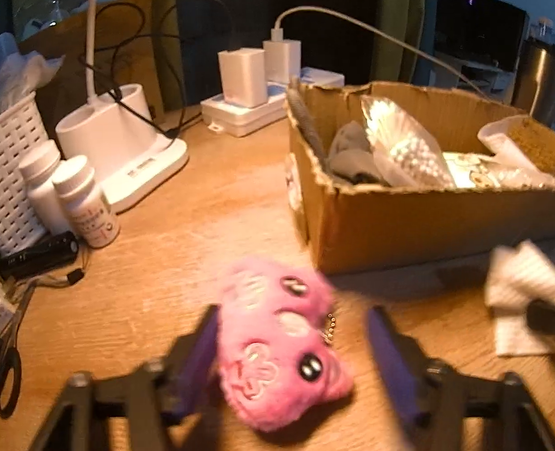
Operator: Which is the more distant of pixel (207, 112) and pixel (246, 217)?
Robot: pixel (207, 112)
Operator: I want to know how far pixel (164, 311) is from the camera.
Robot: about 13.8cm
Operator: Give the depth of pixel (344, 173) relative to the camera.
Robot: about 15.5cm
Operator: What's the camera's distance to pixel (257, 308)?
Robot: about 10.2cm
